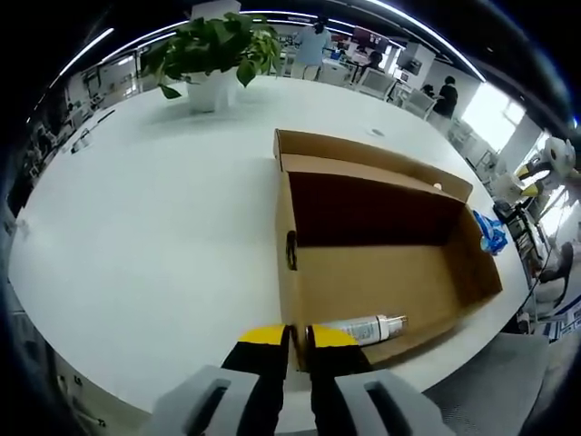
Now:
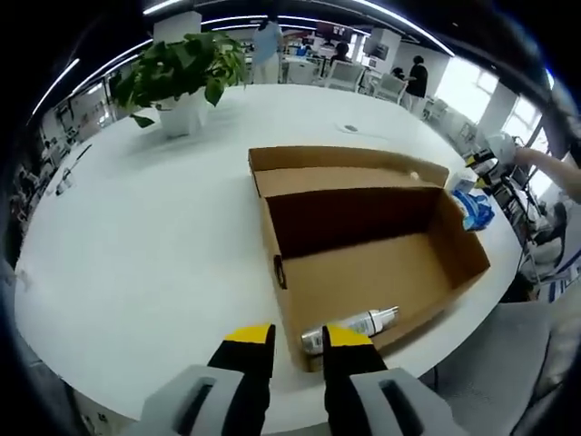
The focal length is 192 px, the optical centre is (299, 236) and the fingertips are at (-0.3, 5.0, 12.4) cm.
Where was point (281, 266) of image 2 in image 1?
[294, 246]
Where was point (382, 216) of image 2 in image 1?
[402, 220]
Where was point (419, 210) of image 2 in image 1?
[441, 220]
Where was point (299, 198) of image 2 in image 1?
[322, 179]
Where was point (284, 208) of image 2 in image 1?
[306, 187]
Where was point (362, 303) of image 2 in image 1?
[373, 305]
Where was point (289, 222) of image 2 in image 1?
[307, 206]
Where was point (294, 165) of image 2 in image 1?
[319, 154]
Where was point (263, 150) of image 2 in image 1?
[289, 132]
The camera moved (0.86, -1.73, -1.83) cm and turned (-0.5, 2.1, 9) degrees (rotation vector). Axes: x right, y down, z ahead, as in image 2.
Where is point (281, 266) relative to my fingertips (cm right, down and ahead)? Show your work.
Match in image 1: (294, 246)
Lens distortion: small
Without the rotation = (294, 246) rotated by (0.5, -2.1, -9) degrees = (288, 246)
Parallax in y = 246 − 266 = -20 px
Pixels from centre = 246 − 236 = 10 px
Depth = (focal length × move down − pixels from centre × move ahead) / parallax = (192 × (-1.73) − 10 × (-1.83)) / (-20) = (-332.16 − (-18.3)) / (-20) = -313.86 / (-20) = 15.7 cm
Right of the camera = (x − centre x) × depth / focal length = (281 − 299) × 15.7 / 192 = -1.5 cm
Down from the camera = (y − centre y) × depth / focal length = (266 − 236) × 15.7 / 192 = 2.5 cm
Offset = (right, down, depth) − fingertips = (-1.5, 2.5, 15.7) − (-0.3, 5.0, 12.4) = (-1.2, -2.5, 3.3) cm
Between the fingers? no
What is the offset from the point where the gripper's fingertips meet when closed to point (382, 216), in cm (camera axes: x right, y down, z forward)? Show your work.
Match in image 1: (402, 220)
Lens distortion: too large to triangulate
Depth by eye ≈ 25.8 cm
Right of the camera ≈ 12.0 cm
Down from the camera ≈ -2.9 cm
Offset = (right, down, depth) − fingertips = (12.0, -2.9, 25.8) − (-0.3, 5.0, 12.4) = (12.3, -7.9, 13.4) cm
Between the fingers? no
